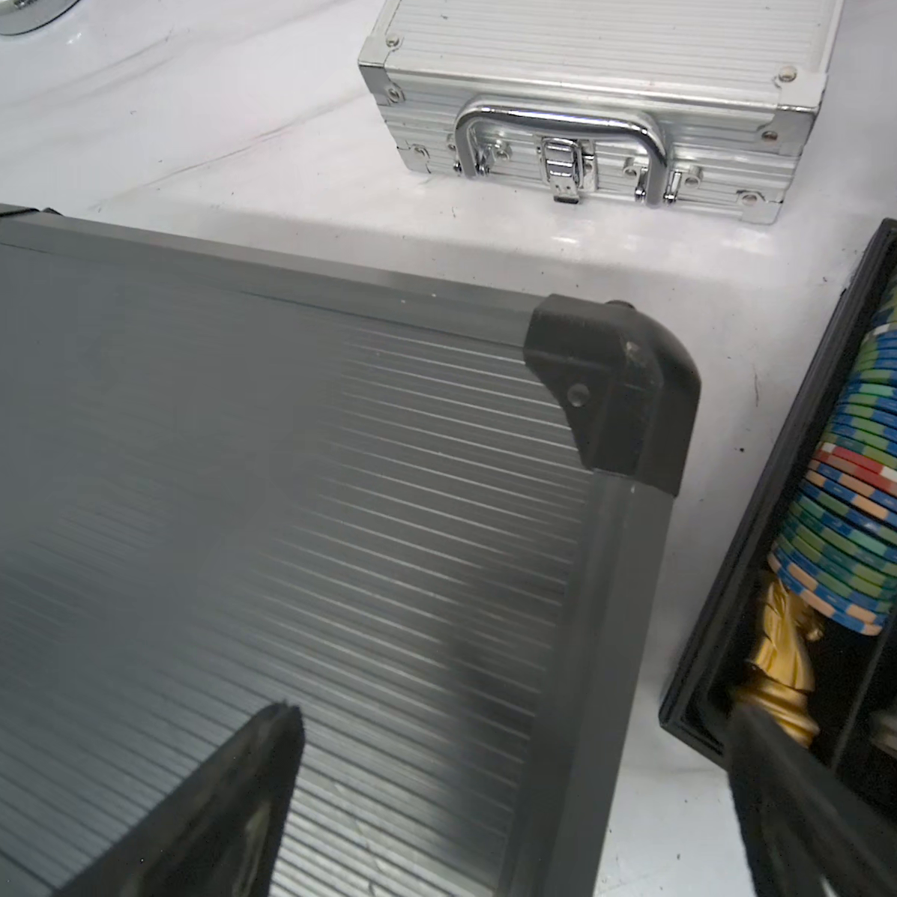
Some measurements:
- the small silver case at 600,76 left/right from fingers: 0.034 m right
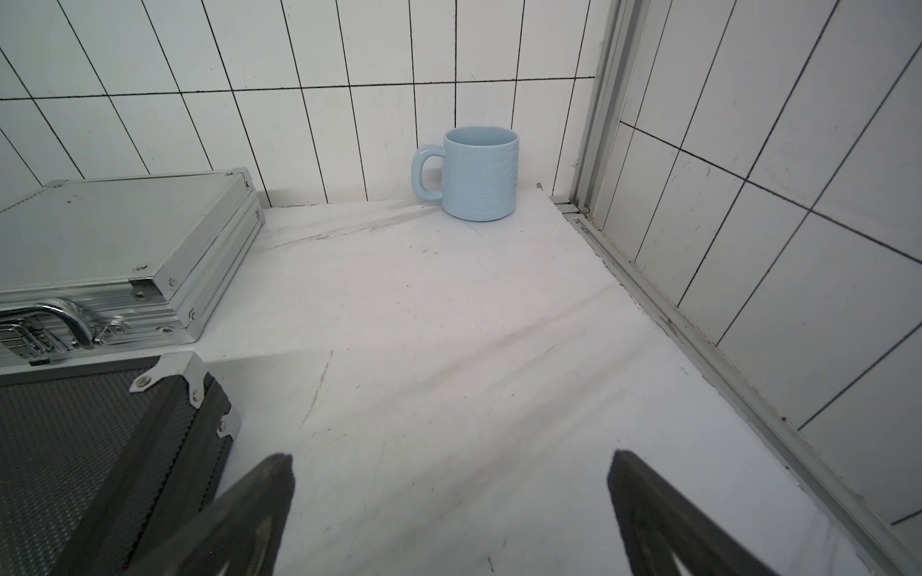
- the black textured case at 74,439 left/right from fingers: 0.160 m left
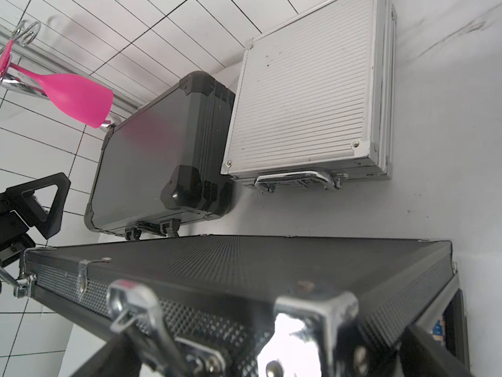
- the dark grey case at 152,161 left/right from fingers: 0.194 m left
